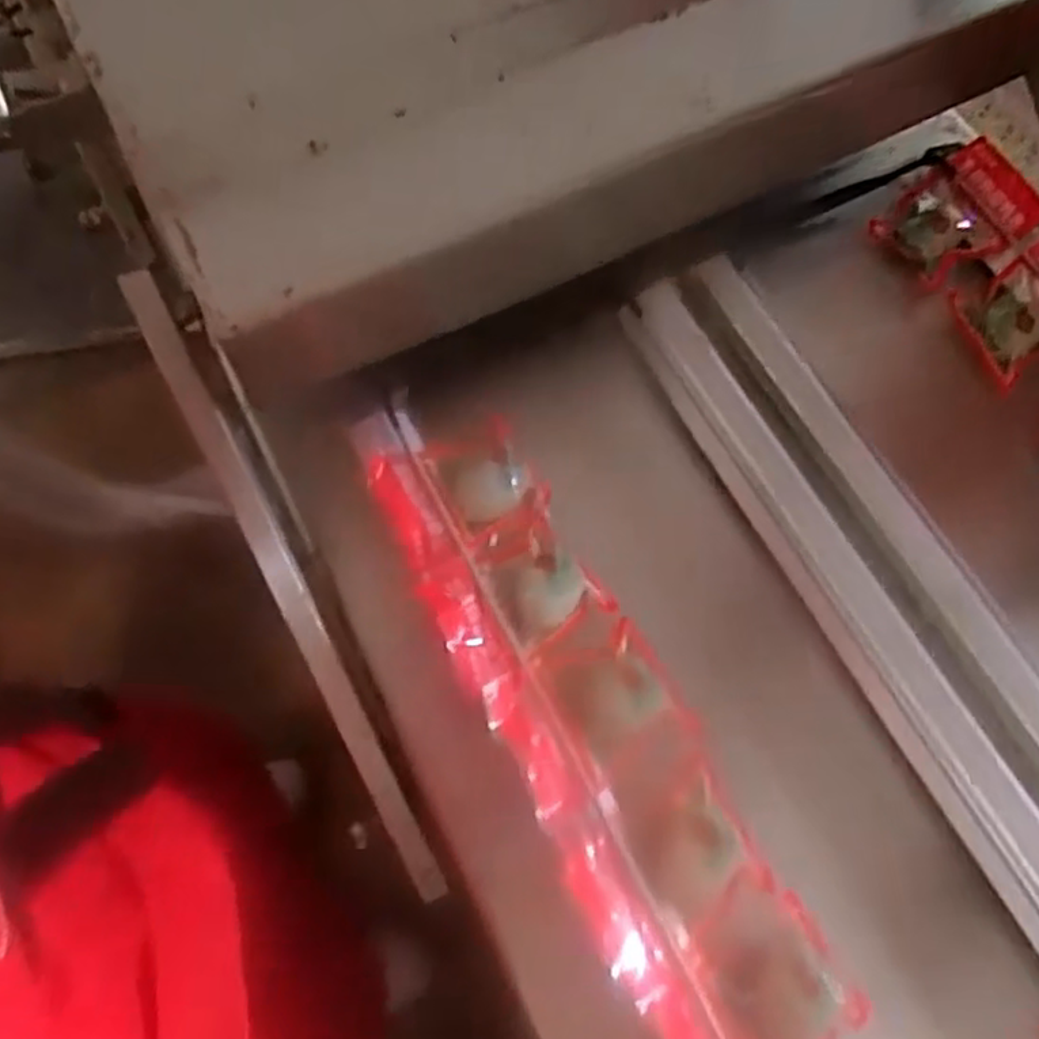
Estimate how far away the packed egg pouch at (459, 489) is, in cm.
59.8
